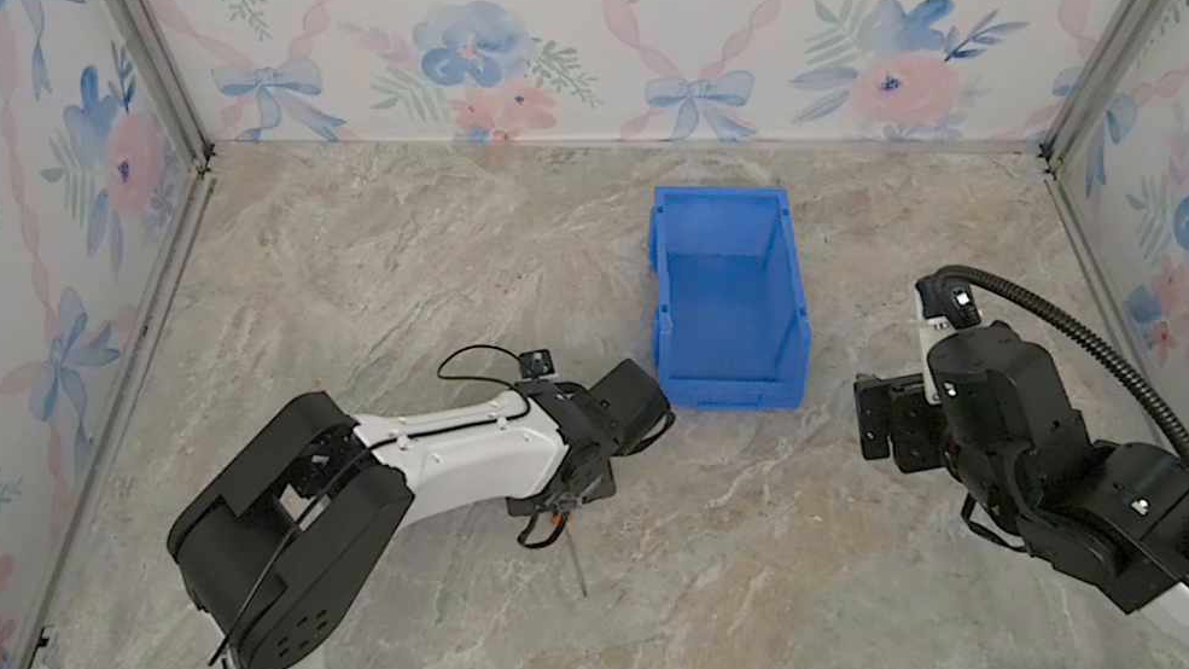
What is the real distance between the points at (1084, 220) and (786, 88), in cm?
43.9
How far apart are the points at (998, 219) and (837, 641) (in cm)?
58.8
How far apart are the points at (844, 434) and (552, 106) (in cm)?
55.9
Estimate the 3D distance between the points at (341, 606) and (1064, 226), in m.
1.019
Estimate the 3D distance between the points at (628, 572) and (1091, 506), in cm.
47.6
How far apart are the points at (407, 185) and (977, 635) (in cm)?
81.7
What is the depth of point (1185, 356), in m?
1.016
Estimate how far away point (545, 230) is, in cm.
114.2
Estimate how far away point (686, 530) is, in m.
0.900
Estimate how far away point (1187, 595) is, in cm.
46.9
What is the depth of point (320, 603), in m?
0.474
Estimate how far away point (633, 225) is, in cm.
114.5
